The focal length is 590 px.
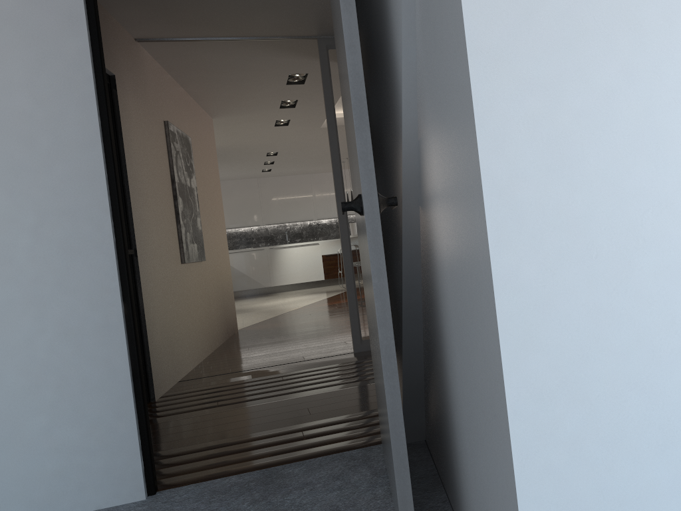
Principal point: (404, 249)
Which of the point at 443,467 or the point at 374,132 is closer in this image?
the point at 443,467

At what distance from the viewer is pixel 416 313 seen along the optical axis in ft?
6.68

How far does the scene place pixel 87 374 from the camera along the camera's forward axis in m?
2.13

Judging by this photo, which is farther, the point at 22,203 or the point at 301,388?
the point at 301,388

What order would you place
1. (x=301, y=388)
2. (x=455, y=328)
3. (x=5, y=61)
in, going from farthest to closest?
(x=301, y=388) > (x=5, y=61) > (x=455, y=328)

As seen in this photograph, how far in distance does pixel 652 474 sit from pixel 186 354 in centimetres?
420

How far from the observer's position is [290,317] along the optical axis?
24.9 feet

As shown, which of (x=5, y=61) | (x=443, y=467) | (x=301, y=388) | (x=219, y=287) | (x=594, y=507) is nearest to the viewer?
(x=594, y=507)

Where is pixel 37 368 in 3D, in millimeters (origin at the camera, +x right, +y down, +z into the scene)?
(-1313, 423, 2090)

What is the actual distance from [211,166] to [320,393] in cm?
383

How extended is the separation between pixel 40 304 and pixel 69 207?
36 cm

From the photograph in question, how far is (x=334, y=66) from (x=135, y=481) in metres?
3.40

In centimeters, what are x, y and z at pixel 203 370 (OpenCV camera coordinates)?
(-159, 95, 460)

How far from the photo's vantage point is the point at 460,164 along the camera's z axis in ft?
3.65

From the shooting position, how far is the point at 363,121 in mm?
1528

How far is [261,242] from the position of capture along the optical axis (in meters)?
13.0

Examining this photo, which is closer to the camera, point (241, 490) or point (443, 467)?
point (443, 467)

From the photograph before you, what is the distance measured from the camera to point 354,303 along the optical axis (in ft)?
15.2

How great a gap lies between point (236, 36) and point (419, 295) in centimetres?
325

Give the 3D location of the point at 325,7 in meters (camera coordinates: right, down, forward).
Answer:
(-0.55, -1.67, 4.04)

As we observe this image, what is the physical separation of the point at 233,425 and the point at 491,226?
2.48 metres

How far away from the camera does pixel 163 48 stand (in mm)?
4455

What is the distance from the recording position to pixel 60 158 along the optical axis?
2.12 meters
